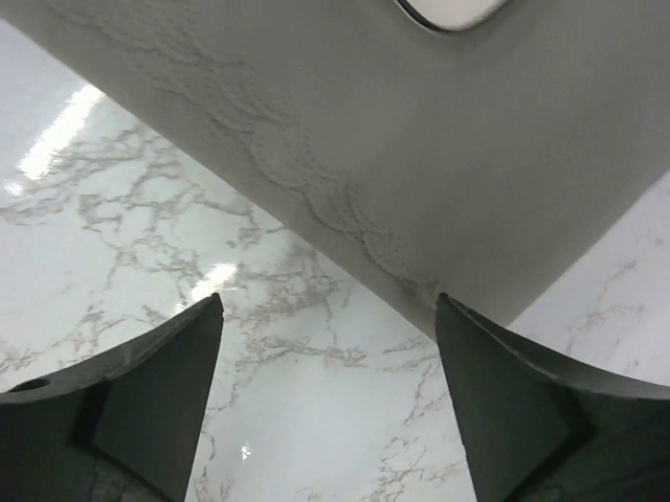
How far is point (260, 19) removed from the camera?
16.6cm

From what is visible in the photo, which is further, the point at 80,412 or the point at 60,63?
the point at 60,63

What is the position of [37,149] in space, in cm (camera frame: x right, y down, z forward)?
(-13.0, -4.5, 17.8)

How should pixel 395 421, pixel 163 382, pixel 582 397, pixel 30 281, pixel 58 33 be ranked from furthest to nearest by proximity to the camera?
pixel 395 421
pixel 30 281
pixel 58 33
pixel 163 382
pixel 582 397

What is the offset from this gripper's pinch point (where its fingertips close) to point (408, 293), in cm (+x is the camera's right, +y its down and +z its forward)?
(3.9, 0.0, 5.3)

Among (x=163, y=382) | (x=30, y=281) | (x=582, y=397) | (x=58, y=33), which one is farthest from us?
(x=30, y=281)

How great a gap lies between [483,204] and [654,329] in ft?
0.507

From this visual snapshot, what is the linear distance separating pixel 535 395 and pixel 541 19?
17.4 centimetres

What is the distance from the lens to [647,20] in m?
0.181

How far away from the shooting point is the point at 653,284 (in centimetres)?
23.9

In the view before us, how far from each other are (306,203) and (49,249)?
4.87 inches

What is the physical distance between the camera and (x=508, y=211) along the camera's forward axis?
198 mm

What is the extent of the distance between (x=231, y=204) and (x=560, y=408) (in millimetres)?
162

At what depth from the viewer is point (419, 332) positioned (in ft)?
0.754

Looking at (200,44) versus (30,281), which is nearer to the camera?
(200,44)

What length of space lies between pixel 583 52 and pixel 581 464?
0.613 ft

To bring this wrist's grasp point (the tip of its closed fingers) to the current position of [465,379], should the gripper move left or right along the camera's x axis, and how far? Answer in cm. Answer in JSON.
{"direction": "right", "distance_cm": 4.0}

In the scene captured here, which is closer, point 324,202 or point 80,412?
point 80,412

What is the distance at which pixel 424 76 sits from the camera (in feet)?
0.594

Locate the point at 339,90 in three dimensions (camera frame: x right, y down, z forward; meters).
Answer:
(0.003, -0.070, 0.178)

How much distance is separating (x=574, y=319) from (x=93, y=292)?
265 mm

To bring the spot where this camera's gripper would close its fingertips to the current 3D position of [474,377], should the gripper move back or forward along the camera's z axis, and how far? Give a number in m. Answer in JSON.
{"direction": "back", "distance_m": 0.039}

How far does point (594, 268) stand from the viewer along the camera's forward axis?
0.231 m

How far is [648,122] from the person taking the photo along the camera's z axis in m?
0.192

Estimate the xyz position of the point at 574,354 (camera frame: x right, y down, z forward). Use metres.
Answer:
(0.147, 0.062, 0.248)

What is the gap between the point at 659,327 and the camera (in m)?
0.249

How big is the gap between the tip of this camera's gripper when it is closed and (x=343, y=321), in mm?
76
